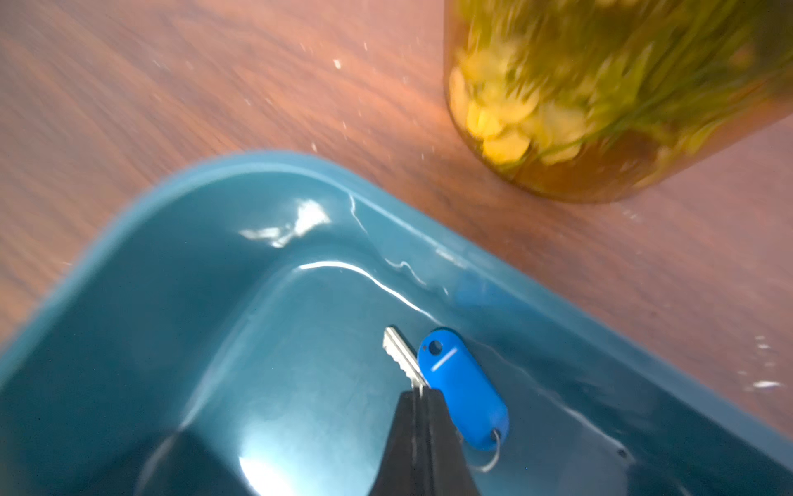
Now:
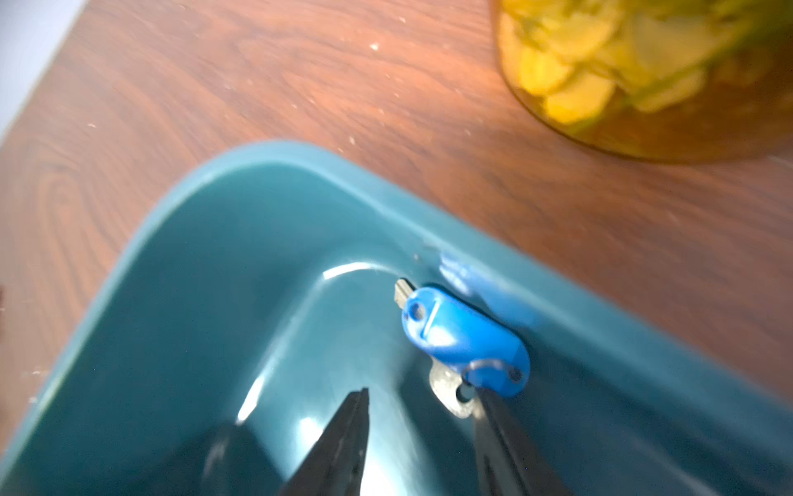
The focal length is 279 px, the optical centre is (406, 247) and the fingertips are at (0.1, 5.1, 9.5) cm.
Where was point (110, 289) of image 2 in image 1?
[76, 282]
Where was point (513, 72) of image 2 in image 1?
[461, 117]
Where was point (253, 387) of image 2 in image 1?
[203, 388]
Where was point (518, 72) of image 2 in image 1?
[466, 119]
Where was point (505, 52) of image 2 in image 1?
[455, 99]
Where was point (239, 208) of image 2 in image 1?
[231, 205]
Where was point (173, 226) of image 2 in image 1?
[162, 218]
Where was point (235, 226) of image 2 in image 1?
[216, 223]
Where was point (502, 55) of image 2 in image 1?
[452, 100]
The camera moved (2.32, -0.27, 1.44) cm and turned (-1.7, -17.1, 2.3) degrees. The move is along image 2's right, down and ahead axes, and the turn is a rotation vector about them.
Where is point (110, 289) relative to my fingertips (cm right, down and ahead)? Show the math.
Match in image 1: (76, 282)
Lens distortion: small
Without the rotation = (76, 282) rotated by (1.7, 17.1, -2.3) degrees = (229, 275)
Parallax in x = 229 − 110 = 119 px
Pixels from centre = 229 − 406 = -177 px
Depth = (focal length × move right − pixels from centre × move ahead) ÷ parallax = (279 × 2.32 − (-177) × 1.44) ÷ 119 = (647.28 − (-254.88)) ÷ 119 = 902.16 ÷ 119 = 7.6 cm
Right of the camera ≈ -8.1 cm
Down from the camera ≈ 1.0 cm
From the fingertips = (right, down, depth) − fingertips = (-8.1, 1.0, 7.6) − (0.1, 5.1, 9.5) = (-8.2, -4.1, -1.9) cm
Would closing now pinch that exact spot? no
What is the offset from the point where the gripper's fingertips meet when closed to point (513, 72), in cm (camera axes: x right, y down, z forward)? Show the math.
Match in image 1: (461, 117)
Lens distortion: small
Without the rotation = (461, 117) rotated by (1.7, 17.1, -2.3) degrees = (551, 87)
Parallax in x = 551 − 513 = 38 px
Pixels from centre = 551 − 406 = 145 px
Depth = (focal length × move right − pixels from centre × move ahead) ÷ parallax = (279 × 2.32 − 145 × 1.44) ÷ 38 = (647.28 − 208.8) ÷ 38 = 438.48 ÷ 38 = 11.5 cm
Right of the camera ≈ 4.4 cm
Down from the camera ≈ -6.7 cm
From the fingertips = (right, down, depth) − fingertips = (4.4, -6.7, 11.5) − (0.1, 5.1, 9.5) = (4.3, -11.8, 2.0) cm
Would closing now pinch that exact spot? no
